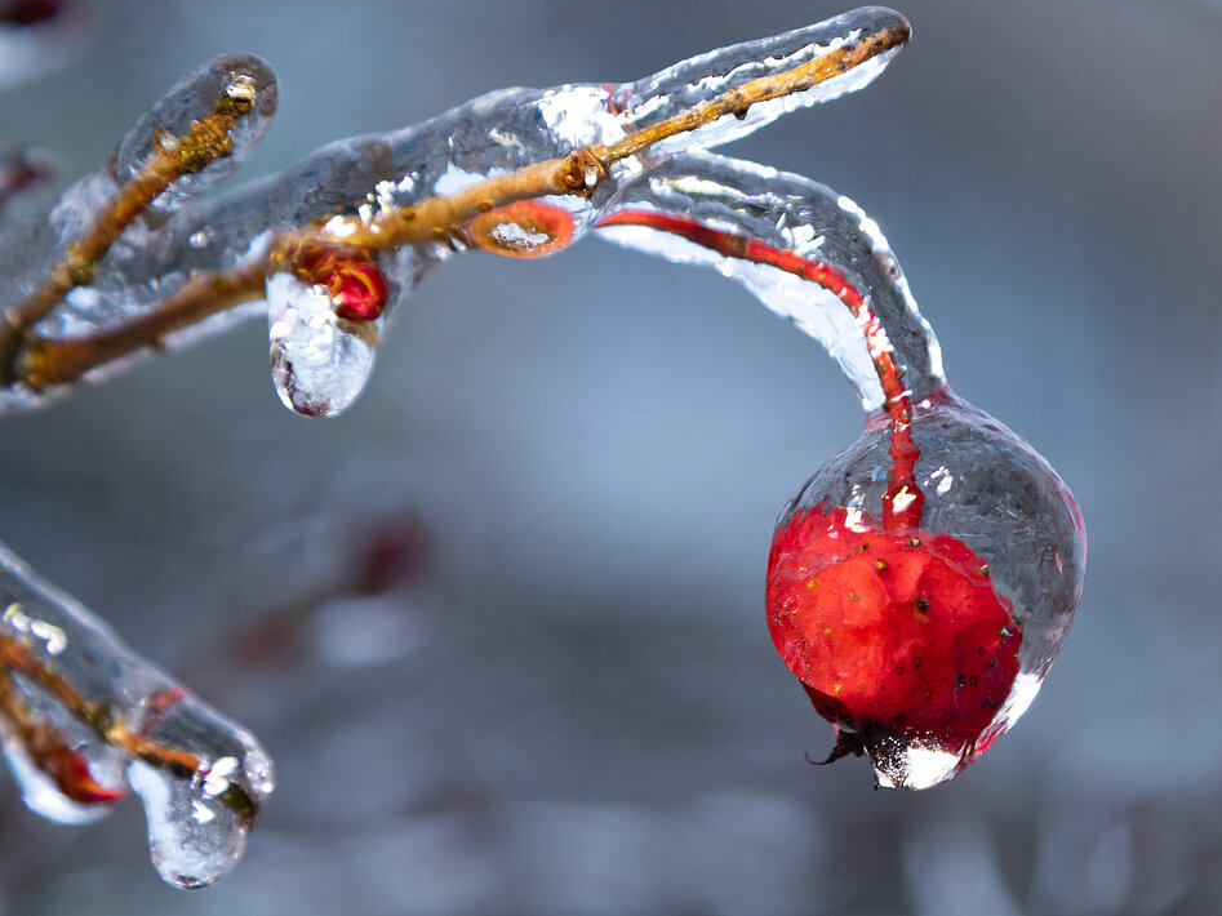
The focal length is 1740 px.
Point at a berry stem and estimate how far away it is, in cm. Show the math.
Location: (860, 311)
Endpoints: (641, 209), (918, 523)
Span in pixels = sqrt((918 - 641)^2 + (523 - 209)^2) = 419 px
Physical span: about 1.5 cm
Depth = focal length * physical span / span in pixels = 1740 * 1.5 / 419 = 6.2 cm
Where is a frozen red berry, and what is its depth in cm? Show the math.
Location: (892, 637)
Endpoints: (791, 517), (985, 745)
Span in pixels = sqrt((985 - 791)^2 + (745 - 517)^2) = 299 px
Physical span: about 1.1 cm
Depth = focal length * physical span / span in pixels = 1740 * 1.1 / 299 = 6.4 cm
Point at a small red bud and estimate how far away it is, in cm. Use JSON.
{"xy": [347, 281], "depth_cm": 6.3}
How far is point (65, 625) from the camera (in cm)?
7.5
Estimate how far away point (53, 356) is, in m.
0.07
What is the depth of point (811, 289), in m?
0.07
